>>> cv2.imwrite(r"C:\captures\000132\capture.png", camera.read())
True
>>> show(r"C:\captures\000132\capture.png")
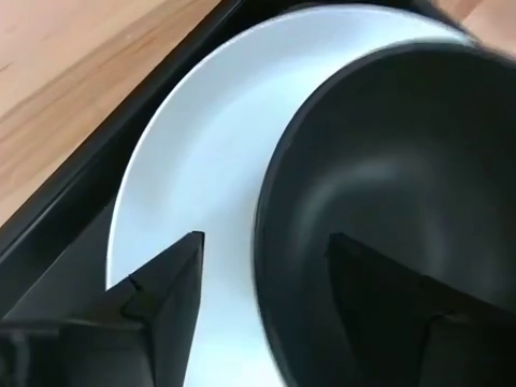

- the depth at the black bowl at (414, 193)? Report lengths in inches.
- About 6.0 in.
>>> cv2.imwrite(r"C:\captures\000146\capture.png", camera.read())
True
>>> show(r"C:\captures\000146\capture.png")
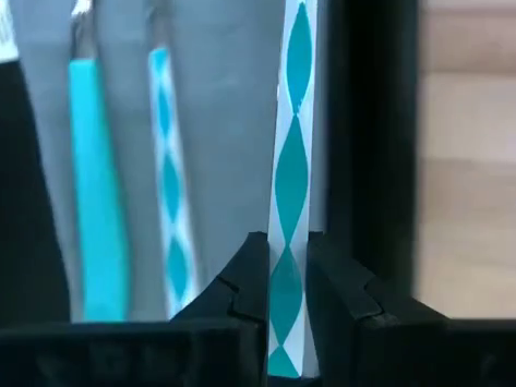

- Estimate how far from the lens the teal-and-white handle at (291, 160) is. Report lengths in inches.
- About 3.6 in.
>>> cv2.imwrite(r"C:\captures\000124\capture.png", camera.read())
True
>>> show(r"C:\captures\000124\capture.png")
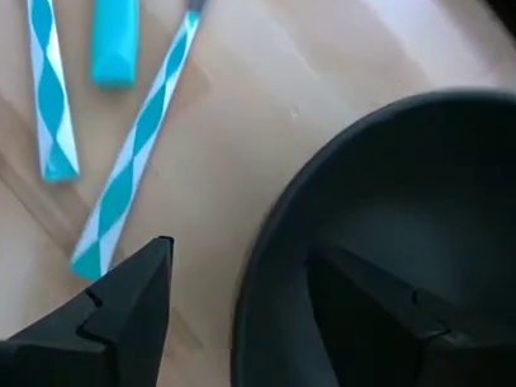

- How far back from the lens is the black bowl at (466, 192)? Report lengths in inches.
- About 6.9 in.
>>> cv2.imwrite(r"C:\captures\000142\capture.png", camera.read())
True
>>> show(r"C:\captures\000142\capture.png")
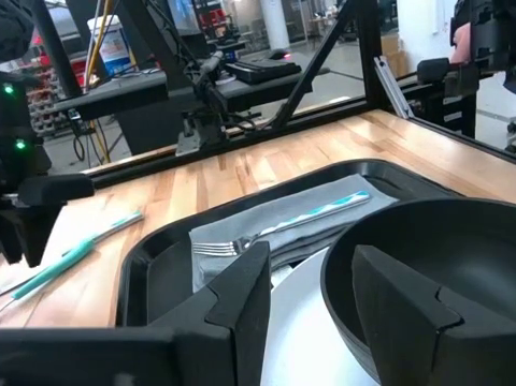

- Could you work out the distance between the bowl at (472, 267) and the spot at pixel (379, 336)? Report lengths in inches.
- About 7.8 in.
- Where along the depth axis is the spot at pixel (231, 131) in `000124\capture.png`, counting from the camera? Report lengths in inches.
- About 7.6 in.
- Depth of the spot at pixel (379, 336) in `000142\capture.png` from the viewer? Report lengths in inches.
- About 3.2 in.
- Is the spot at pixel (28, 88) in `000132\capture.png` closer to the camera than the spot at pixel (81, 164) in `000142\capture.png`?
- Yes.
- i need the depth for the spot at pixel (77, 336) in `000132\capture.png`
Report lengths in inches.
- About 1.5 in.
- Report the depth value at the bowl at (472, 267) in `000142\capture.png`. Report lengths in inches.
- About 9.3 in.
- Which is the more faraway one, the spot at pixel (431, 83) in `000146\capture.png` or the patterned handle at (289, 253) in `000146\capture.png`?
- The spot at pixel (431, 83) in `000146\capture.png`.
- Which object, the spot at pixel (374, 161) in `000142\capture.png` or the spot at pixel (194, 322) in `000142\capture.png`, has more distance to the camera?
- The spot at pixel (374, 161) in `000142\capture.png`.
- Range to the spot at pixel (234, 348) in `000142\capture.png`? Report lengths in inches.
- About 2.3 in.
